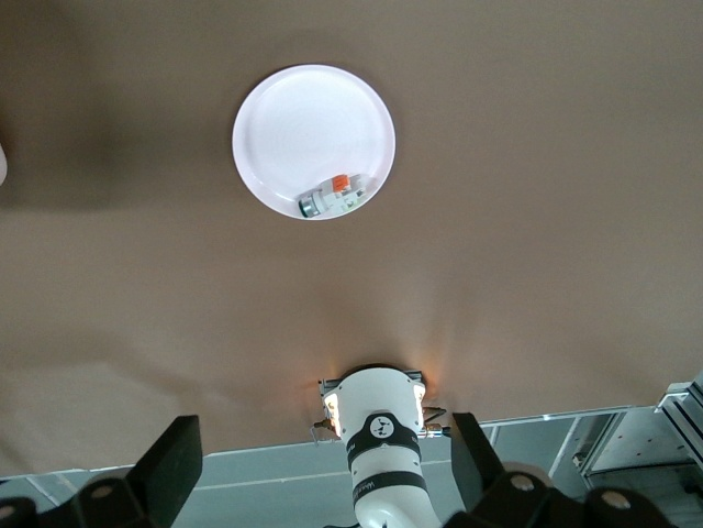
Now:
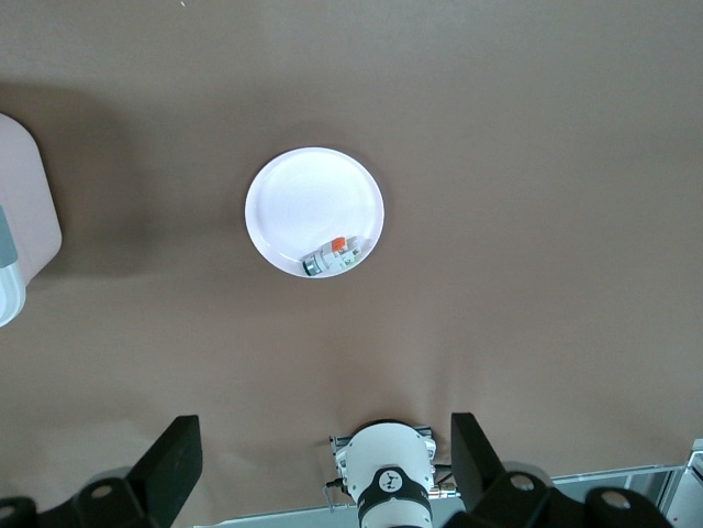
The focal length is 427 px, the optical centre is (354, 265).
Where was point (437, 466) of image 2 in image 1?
[425, 409]
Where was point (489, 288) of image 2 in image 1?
[498, 236]
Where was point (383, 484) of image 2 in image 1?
[375, 430]
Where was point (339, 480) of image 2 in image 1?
[327, 420]
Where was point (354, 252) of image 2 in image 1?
[358, 193]
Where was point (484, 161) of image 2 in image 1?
[514, 92]
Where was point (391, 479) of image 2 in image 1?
[383, 425]
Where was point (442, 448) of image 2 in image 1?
[431, 391]
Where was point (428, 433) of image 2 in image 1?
[418, 377]
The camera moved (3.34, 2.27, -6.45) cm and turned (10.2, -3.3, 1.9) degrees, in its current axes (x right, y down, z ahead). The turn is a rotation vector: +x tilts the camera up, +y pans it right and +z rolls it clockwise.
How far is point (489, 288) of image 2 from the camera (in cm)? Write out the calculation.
Match in image 1: (498, 236)
Lens distortion: small
With the camera's turn undone = (498, 236) rotated by (-10.2, 3.3, -1.9) degrees = (527, 307)
Parallax in x = 527 − 489 = 38 px
Pixels from centre = 527 − 354 = 173 px
Depth = (focal length × move right − pixels from centre × move ahead) / parallax = (427 × 3.34 − 173 × (-6.45)) / 38 = (1426.18 − (-1115.85)) / 38 = 2542.03 / 38 = 66.9 cm
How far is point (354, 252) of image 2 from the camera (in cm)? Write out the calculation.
Match in image 1: (358, 193)
Lens distortion: small
With the camera's turn undone = (358, 193) rotated by (-10.2, 3.3, -1.9) degrees = (381, 269)
Parallax in x = 381 − 354 = 27 px
Pixels from centre = 381 − 354 = 27 px
Depth = (focal length × move right − pixels from centre × move ahead) / parallax = (427 × 3.34 − 27 × (-6.45)) / 27 = (1426.18 − (-174.15)) / 27 = 1600.33 / 27 = 59.3 cm
